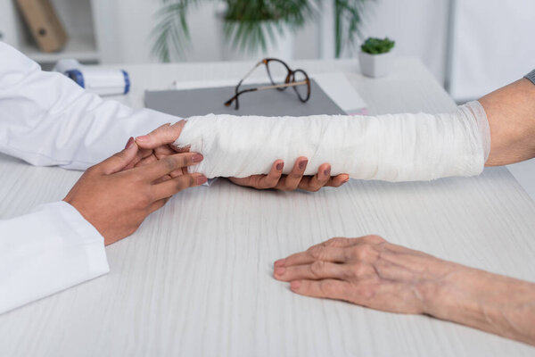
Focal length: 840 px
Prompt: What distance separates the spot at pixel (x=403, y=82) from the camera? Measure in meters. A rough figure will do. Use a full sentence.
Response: Seen from the camera, the spot at pixel (x=403, y=82) lies at a depth of 1.23 meters.

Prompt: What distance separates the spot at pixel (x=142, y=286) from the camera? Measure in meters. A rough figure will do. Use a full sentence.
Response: Seen from the camera, the spot at pixel (x=142, y=286) lies at a depth of 0.78 meters.

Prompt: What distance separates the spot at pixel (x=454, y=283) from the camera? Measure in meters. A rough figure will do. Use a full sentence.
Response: Seen from the camera, the spot at pixel (x=454, y=283) lies at a depth of 0.74 meters.

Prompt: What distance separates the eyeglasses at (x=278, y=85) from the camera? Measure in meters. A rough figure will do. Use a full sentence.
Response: Seen from the camera, the eyeglasses at (x=278, y=85) lies at a depth of 1.15 meters.

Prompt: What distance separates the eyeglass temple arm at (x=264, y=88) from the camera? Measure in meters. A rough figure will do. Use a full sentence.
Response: Seen from the camera, the eyeglass temple arm at (x=264, y=88) lies at a depth of 1.14 meters.

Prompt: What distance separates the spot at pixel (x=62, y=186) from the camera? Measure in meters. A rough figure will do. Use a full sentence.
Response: Seen from the camera, the spot at pixel (x=62, y=186) lies at a depth of 0.95 meters.

